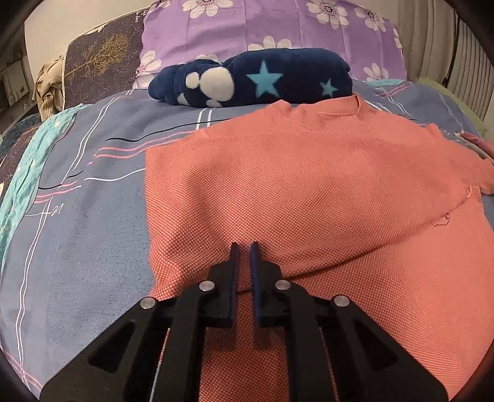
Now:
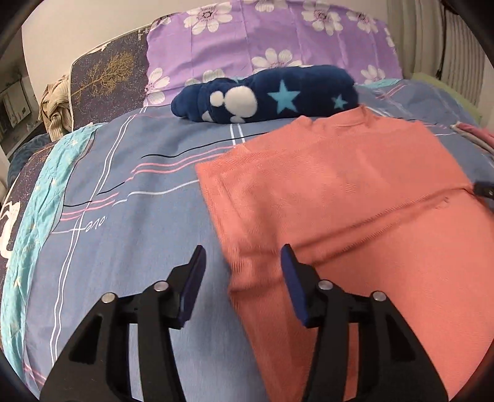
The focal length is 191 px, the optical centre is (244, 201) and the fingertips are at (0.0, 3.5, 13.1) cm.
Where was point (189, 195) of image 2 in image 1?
[136, 183]
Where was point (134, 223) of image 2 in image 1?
[82, 210]
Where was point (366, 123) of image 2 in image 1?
[358, 114]
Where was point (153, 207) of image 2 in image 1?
[102, 194]
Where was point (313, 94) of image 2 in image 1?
[298, 78]
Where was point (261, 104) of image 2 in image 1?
[238, 86]
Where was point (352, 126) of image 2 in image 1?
[340, 117]
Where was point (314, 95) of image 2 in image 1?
[299, 78]
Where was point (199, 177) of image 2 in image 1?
[146, 162]
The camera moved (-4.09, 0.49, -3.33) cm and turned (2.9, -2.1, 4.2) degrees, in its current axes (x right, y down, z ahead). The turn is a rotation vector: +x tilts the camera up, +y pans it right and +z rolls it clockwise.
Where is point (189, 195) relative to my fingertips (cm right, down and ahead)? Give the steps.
Match in image 1: (136, 183)
Lens distortion: too large to triangulate
Depth by eye ≈ 20.2 cm
Right of the camera ≈ -6.0 cm
Down from the camera ≈ -0.6 cm
Offset = (right, down, depth) - fingertips = (-6.0, -0.6, 20.2) - (0.0, 3.5, 13.1) = (-6.0, -4.1, 7.1) cm
Between the fingers? no
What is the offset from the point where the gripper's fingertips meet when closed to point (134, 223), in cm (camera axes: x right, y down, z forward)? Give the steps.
Match in image 1: (82, 210)
Lens distortion: too large to triangulate
Depth by eye ≈ 18.4 cm
Right of the camera ≈ -12.2 cm
Down from the camera ≈ 2.5 cm
Offset = (right, down, depth) - fingertips = (-12.2, 2.5, 18.4) - (0.0, 3.5, 13.1) = (-12.2, -1.0, 5.3) cm
Between the fingers? no
